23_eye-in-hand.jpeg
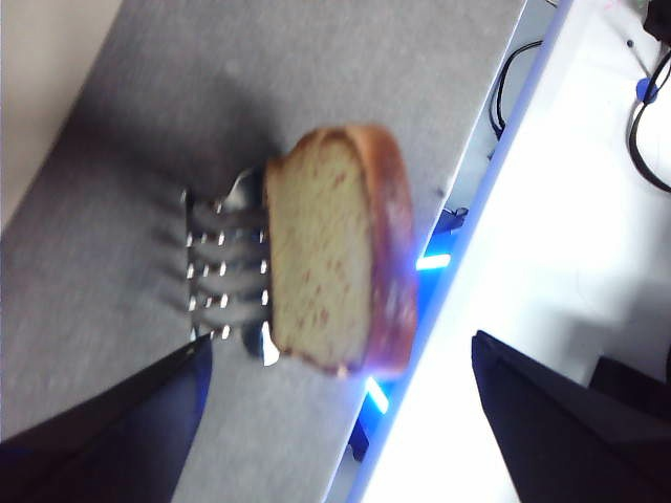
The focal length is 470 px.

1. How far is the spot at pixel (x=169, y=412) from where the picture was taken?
10.1 cm
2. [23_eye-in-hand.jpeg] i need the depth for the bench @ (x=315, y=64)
30.9 cm
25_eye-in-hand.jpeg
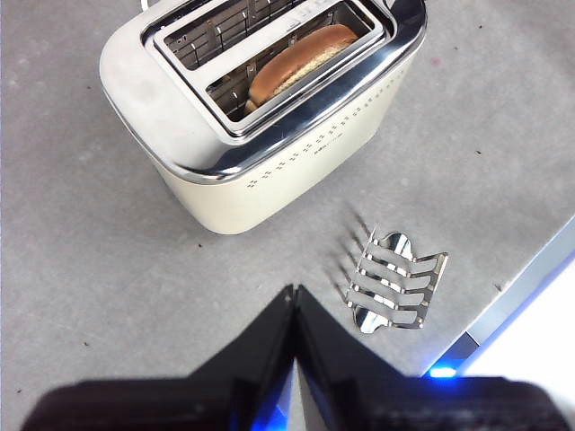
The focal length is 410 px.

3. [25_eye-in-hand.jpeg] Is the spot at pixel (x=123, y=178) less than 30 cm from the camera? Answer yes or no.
no
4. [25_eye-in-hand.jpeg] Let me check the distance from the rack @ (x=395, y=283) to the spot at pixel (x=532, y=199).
19.9 cm
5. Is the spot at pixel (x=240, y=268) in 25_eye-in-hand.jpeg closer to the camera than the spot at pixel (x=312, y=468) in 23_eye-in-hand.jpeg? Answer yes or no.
no
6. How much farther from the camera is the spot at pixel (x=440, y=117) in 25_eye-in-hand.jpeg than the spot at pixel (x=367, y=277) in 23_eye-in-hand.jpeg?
34.2 cm
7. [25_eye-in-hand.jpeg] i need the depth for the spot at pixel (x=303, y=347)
10.2 cm
